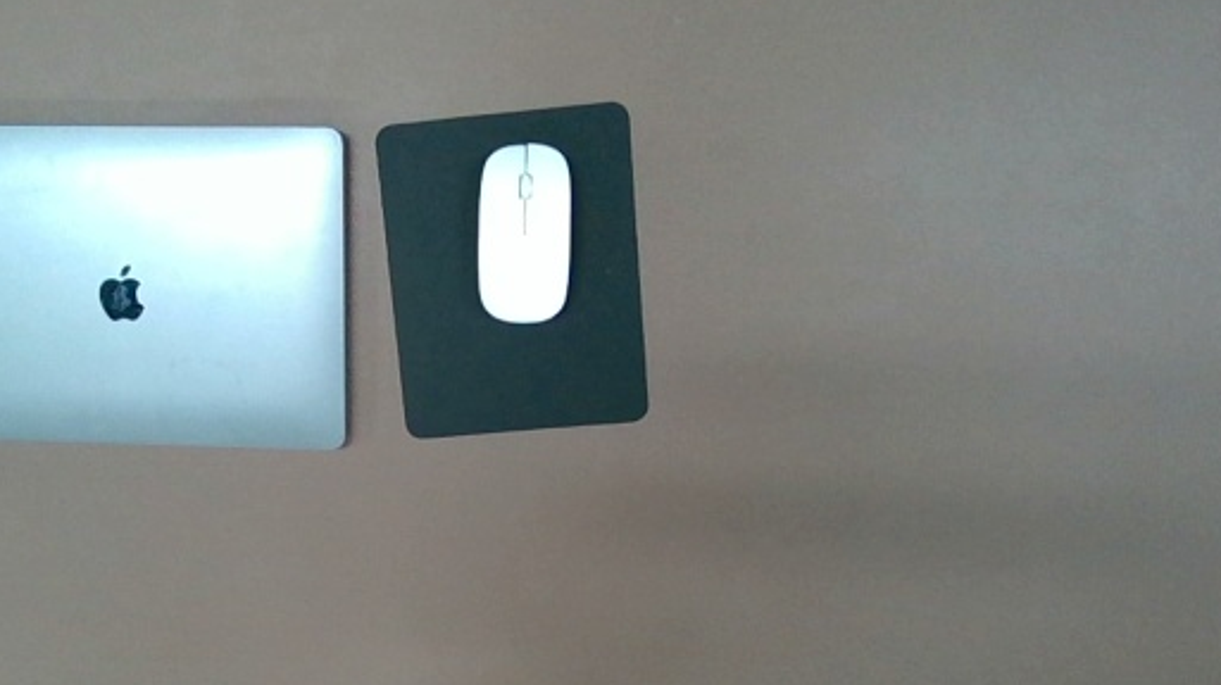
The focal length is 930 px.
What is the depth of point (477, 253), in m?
0.611
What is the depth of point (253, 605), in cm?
66.0
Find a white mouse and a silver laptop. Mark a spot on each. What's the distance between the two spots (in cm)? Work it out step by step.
White mouse: at (527, 177), depth ≈ 58.2 cm
Silver laptop: at (120, 284), depth ≈ 61.5 cm
Difference in the image plane ≈ 27.8 cm
Depth difference = 61.5 − 58.2 = 3.3 cm
Distance = √(difference in the image plane² + depth difference²) = √(27.8² + 3.3²) = 28.0 cm
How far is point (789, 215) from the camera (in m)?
0.598
